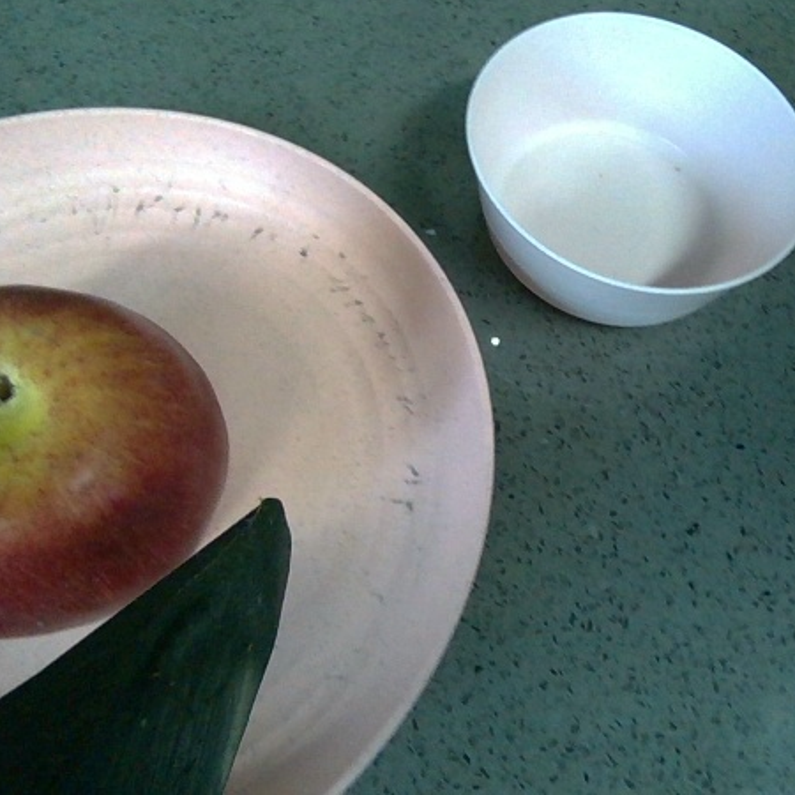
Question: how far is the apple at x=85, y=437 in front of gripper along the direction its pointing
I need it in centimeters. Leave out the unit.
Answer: 3.8

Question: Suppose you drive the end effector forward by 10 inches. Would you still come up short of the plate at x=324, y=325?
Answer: No.

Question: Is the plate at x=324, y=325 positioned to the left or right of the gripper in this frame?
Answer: left

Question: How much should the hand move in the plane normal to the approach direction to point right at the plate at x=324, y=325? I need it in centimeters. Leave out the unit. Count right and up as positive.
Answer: -6.7, -3.1

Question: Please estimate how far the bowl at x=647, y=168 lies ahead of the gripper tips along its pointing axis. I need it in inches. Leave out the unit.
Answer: 8.2

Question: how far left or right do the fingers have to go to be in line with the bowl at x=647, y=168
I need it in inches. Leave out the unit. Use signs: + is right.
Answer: +2.0

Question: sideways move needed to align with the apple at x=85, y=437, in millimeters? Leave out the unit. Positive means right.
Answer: -91

